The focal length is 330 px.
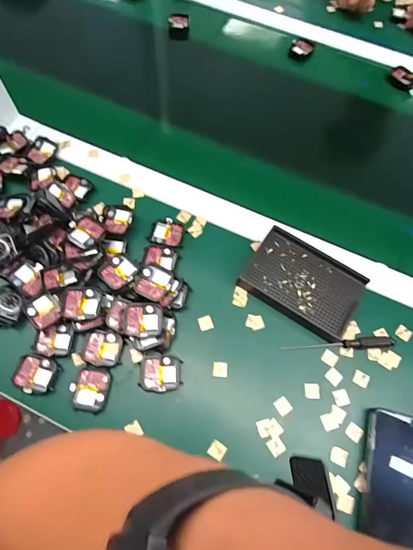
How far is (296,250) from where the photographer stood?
0.423 metres

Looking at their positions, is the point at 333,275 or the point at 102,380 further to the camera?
the point at 333,275

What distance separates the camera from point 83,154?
0.484 meters

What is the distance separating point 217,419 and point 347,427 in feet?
0.463

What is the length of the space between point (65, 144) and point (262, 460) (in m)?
0.492

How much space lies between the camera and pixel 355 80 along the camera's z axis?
1.980 feet

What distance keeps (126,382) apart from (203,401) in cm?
8.8

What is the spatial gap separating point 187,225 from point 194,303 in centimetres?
11.0

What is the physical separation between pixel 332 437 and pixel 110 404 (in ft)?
0.793

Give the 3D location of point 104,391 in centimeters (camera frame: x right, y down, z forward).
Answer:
(-11.1, 12.8, 35.7)

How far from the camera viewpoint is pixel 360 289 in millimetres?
408

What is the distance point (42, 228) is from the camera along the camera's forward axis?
38.1 centimetres

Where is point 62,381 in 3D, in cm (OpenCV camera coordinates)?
(-16.0, 11.8, 36.2)

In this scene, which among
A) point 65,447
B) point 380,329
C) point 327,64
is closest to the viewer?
point 65,447

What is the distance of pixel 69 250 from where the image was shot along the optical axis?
0.392m

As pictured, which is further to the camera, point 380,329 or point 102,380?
point 380,329

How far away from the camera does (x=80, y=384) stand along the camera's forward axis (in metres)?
0.355

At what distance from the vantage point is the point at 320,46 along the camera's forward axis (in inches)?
23.87

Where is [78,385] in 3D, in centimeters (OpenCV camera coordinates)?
(-13.8, 12.1, 35.4)

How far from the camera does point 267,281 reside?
40.5 cm

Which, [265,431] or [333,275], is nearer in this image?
[265,431]

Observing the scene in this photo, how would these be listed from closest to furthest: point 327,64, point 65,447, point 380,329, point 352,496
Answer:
point 65,447
point 352,496
point 380,329
point 327,64

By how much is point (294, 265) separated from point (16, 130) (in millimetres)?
446
